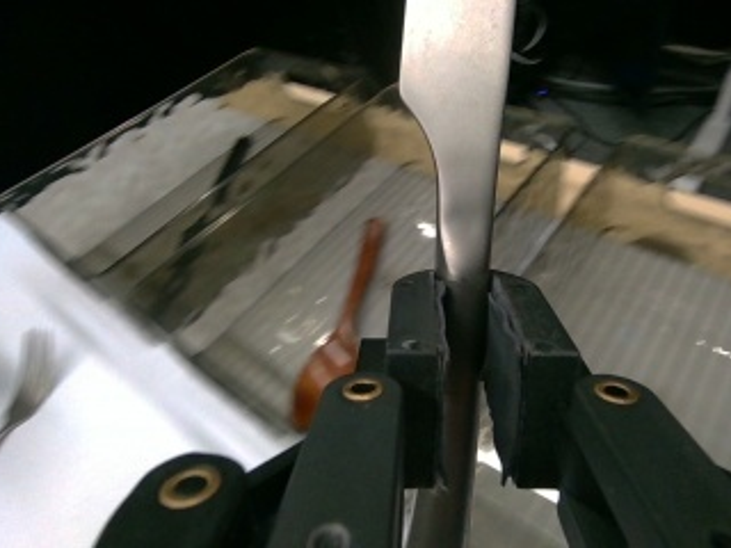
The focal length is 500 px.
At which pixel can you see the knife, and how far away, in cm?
(458, 138), 8.3 cm
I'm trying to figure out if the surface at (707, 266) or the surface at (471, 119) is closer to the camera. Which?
the surface at (471, 119)
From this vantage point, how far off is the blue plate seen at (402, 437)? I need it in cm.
can't see any blue plate
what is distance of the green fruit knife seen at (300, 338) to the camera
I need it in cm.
no green fruit knife in this image
